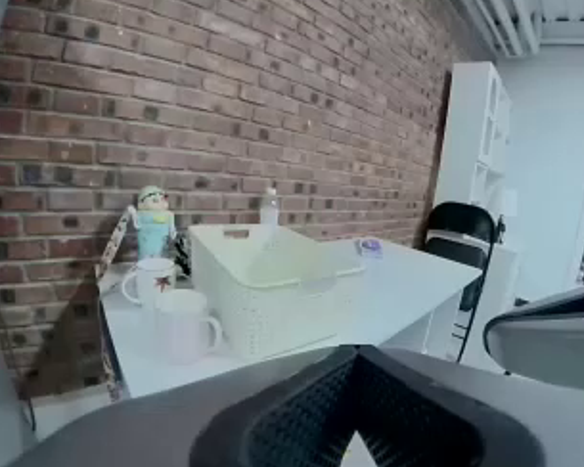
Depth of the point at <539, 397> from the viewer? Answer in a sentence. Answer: The z-distance from the camera to the point at <539, 397> is 2.1 inches.
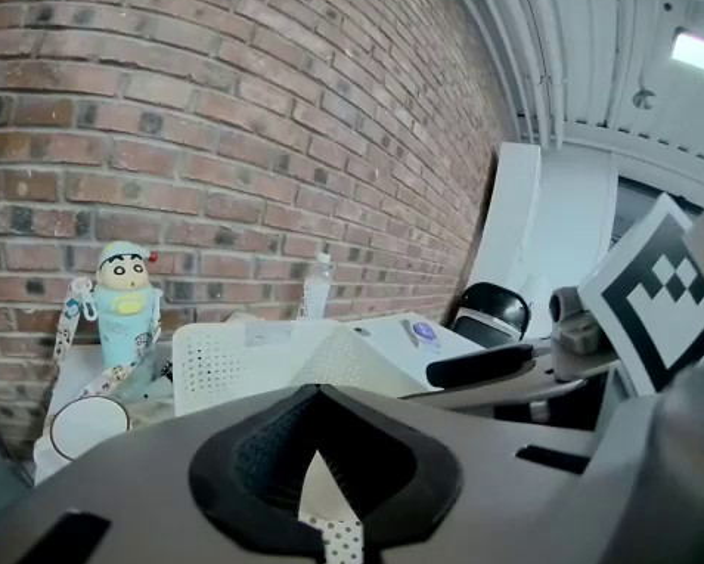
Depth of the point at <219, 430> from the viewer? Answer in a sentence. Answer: The z-distance from the camera to the point at <219, 430> is 2.2 inches.
